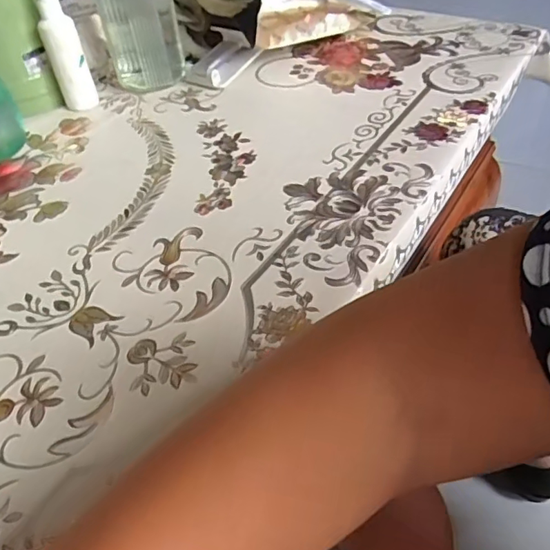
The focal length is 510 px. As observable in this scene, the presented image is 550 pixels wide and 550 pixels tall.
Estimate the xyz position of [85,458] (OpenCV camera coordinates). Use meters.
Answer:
(-0.111, 0.107, 0.296)

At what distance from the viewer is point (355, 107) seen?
572mm

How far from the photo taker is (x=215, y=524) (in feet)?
0.648

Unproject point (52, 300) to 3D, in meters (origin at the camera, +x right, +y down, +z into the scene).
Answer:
(-0.170, 0.019, 0.388)

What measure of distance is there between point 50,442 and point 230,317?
0.139 m

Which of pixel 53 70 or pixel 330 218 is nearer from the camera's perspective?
pixel 330 218

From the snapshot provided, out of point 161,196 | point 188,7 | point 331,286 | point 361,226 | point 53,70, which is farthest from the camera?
point 188,7

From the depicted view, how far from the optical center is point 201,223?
0.443 meters

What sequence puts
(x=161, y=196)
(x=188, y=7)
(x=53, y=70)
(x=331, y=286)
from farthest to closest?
(x=188, y=7) > (x=53, y=70) > (x=161, y=196) > (x=331, y=286)

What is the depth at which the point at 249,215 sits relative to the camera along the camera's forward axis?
1.471ft

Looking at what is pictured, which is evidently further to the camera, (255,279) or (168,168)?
(168,168)

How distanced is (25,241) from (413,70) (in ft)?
1.571

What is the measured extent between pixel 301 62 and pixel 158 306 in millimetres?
422

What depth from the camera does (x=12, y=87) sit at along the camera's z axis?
57.8 centimetres

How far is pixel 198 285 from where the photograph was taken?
390 millimetres

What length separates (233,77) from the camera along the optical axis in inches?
24.41

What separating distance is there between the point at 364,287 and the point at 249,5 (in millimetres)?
389

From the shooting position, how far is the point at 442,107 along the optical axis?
555mm

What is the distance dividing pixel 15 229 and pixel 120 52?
30.1 cm

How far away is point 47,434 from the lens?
1.010ft

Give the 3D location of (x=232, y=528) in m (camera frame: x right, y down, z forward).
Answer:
(-0.017, 0.099, 0.199)

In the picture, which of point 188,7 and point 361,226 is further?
point 188,7

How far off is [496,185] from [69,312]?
72.9cm
